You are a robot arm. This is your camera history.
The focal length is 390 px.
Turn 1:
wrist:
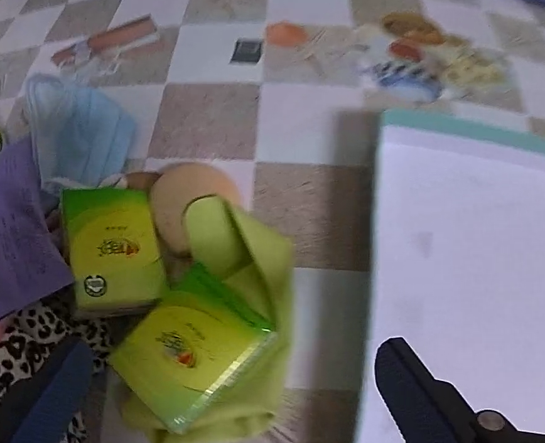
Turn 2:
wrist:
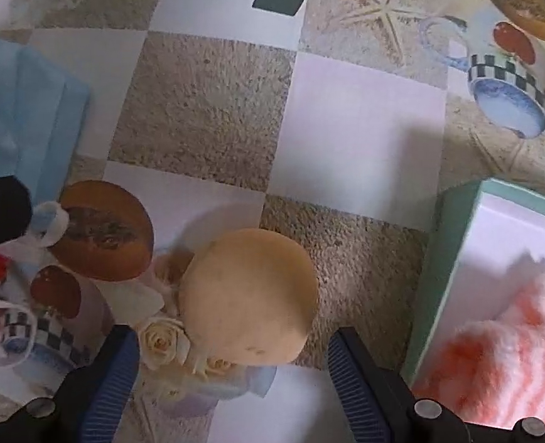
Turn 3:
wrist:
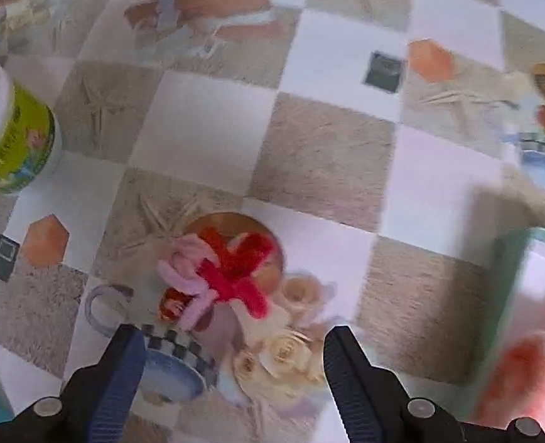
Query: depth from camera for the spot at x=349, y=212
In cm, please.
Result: 18.7 centimeters.
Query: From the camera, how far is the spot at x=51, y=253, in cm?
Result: 18.6 centimeters.
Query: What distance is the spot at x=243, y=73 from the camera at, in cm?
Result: 20.4 centimeters.
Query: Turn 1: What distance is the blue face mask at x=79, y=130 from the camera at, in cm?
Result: 20.0 centimeters.
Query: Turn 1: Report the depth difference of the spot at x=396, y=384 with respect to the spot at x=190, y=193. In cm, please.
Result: -10.7 centimeters.
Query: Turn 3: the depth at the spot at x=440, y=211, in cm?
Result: 18.6 centimeters.
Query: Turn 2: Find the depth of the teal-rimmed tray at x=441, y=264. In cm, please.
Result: 12.4 centimeters.
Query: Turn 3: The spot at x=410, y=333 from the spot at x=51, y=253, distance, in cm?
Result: 19.3 centimeters.
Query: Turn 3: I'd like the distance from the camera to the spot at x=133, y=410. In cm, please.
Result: 17.0 centimeters.
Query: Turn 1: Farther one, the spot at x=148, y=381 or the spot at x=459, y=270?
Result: The spot at x=459, y=270.
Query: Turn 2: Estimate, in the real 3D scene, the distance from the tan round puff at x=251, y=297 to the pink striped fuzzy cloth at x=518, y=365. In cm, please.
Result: 9.2 centimeters.
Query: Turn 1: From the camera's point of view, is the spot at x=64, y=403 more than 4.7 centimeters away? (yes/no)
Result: Yes.
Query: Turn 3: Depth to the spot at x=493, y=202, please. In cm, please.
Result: 18.6 centimeters.
